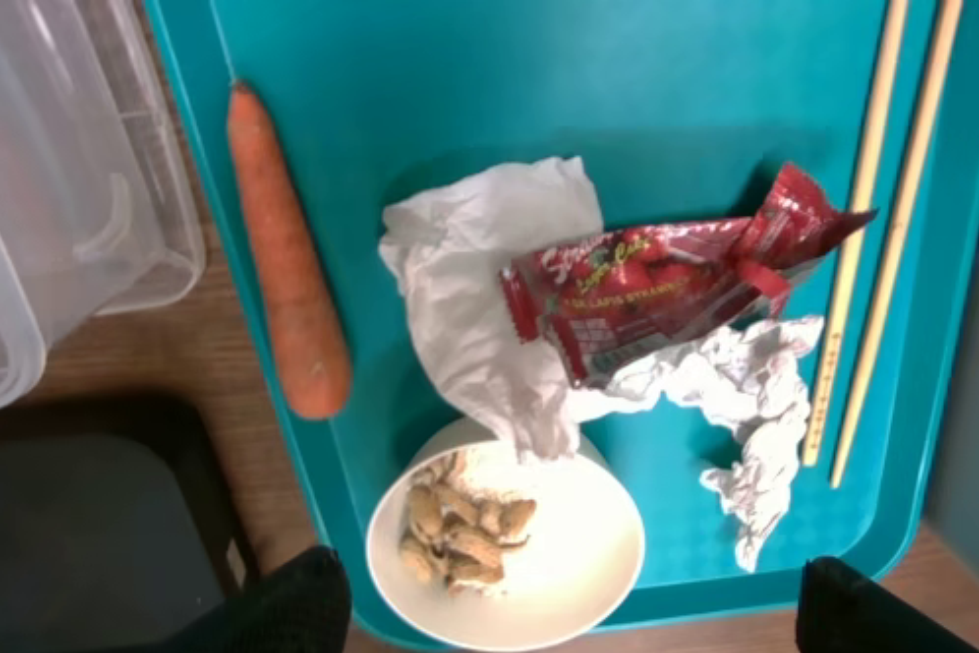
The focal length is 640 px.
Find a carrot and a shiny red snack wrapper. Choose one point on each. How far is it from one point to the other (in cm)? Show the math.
Carrot: at (305, 331), depth ≈ 24.6 cm
Shiny red snack wrapper: at (620, 294), depth ≈ 23.8 cm
Gap in the image plane ≈ 12.1 cm
Depth gap = 24.6 - 23.8 = 0.8 cm
Straight-line distance = √(gap in the image plane² + depth gap²) = √(12.1² + 0.8²) = 12.1 cm
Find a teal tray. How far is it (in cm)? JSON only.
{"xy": [694, 91], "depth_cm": 24.1}
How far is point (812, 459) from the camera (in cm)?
31.6
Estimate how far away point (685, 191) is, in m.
0.258
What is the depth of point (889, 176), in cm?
26.2
